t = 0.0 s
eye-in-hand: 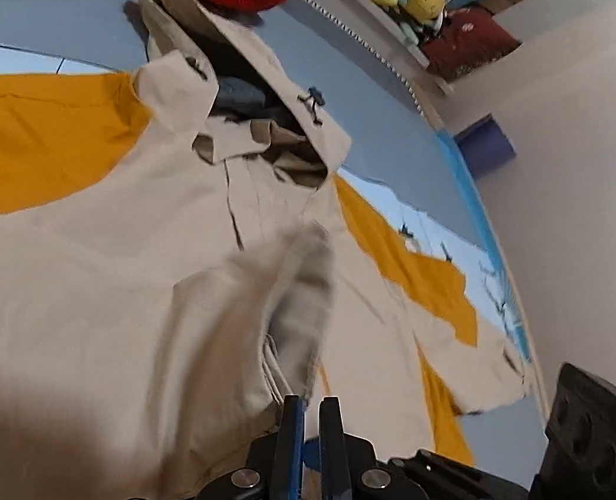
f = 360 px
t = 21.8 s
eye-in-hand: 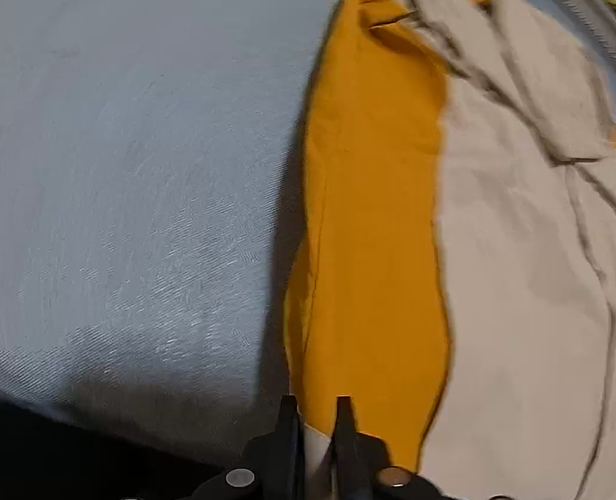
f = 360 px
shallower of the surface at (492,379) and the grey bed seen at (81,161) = The grey bed seen at (81,161).
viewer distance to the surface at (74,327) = 141 mm.
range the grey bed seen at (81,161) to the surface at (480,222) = 247 mm.
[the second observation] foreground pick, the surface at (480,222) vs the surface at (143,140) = The surface at (143,140).
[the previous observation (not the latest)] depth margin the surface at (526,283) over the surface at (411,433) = 847 mm.
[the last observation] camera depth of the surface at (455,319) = 193 mm.
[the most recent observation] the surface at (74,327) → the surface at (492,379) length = 235 mm.
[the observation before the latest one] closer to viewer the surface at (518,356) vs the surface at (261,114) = The surface at (261,114).
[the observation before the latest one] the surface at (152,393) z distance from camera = 177 mm.
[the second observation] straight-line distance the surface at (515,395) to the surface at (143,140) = 275 mm.
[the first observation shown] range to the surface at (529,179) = 1234 mm.
